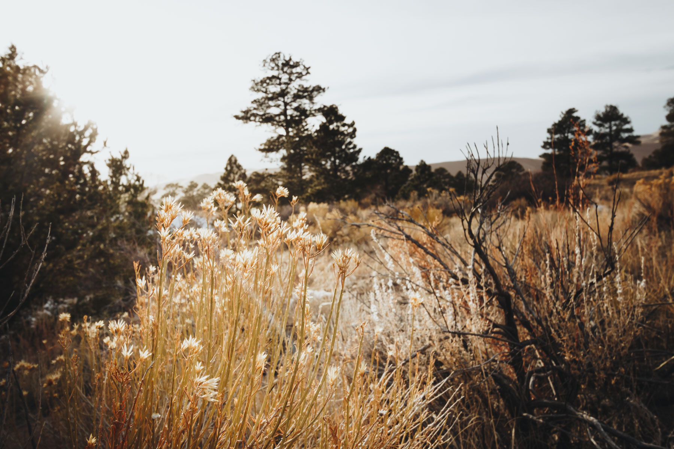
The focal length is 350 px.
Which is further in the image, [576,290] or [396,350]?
[576,290]

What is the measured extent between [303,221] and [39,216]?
493 cm

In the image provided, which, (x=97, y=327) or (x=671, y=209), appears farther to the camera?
(x=671, y=209)

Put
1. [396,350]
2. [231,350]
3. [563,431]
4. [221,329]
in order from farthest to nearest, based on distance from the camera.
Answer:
[563,431] > [396,350] > [221,329] > [231,350]

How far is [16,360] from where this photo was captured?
10.1 feet

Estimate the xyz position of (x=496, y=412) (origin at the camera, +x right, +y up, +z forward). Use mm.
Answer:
(881, -1040, 1940)

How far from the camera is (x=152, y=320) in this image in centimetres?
99

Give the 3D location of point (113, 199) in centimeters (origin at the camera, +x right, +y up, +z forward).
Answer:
(-379, 42, 595)

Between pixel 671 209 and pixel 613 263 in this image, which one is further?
pixel 671 209

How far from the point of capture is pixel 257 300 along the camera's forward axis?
930mm

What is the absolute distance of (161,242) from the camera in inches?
33.7

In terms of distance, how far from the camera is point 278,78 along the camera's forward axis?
69.1 ft

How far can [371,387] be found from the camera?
4.17 feet

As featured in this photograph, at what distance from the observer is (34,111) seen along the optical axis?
5.14 meters

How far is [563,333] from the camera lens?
1.94m

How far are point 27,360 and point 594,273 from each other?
15.0ft

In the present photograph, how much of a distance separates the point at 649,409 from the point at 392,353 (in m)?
1.88

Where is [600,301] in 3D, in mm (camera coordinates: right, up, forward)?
(1423, -413, 1894)

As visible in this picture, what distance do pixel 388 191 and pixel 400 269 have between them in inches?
722

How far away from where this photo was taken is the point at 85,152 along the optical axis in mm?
5531

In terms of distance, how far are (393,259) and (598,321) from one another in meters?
1.32

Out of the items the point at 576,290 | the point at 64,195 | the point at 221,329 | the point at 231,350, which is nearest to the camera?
the point at 231,350

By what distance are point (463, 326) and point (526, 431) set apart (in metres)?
0.59
